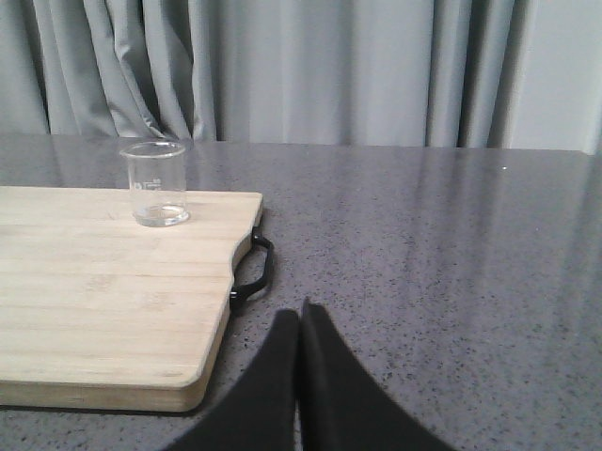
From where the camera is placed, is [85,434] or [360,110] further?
[360,110]

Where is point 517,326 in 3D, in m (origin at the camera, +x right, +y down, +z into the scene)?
(0.132, 0.069, 0.287)

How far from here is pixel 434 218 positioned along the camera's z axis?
456mm

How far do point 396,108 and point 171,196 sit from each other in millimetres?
462

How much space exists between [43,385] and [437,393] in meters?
0.187

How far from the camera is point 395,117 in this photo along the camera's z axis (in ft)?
2.433

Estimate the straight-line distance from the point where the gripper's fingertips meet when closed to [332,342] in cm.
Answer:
2.5

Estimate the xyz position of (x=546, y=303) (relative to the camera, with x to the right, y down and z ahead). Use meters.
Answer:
(0.163, 0.059, 0.313)

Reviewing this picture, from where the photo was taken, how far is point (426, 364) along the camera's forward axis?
0.252 meters

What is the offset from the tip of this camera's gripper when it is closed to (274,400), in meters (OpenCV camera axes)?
(-0.005, -0.002, -0.044)

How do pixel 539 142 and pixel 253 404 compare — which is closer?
pixel 253 404

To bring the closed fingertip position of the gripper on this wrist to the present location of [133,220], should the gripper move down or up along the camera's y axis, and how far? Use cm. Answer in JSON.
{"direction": "up", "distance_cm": 2.8}

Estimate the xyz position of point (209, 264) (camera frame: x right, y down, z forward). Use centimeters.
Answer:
(-6.6, 3.4, 31.9)

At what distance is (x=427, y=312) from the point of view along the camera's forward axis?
30.0 cm

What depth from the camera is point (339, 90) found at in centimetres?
73.5

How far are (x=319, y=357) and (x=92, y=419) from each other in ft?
0.581

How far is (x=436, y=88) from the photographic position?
72.2 centimetres

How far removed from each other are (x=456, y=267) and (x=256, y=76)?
515 millimetres

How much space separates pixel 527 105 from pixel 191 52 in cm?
52.9

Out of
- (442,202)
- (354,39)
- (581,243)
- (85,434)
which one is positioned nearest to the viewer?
(85,434)

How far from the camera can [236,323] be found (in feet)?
0.938

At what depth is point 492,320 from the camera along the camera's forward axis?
292 millimetres

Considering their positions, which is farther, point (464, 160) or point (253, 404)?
point (464, 160)

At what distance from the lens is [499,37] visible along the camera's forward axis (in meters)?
0.692

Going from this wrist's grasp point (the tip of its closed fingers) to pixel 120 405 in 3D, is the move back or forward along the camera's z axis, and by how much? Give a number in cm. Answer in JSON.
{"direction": "forward", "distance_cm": 9.9}

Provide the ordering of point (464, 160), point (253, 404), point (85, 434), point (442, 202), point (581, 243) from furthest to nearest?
point (464, 160)
point (442, 202)
point (581, 243)
point (85, 434)
point (253, 404)

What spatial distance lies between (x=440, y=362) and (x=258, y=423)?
0.689 feet
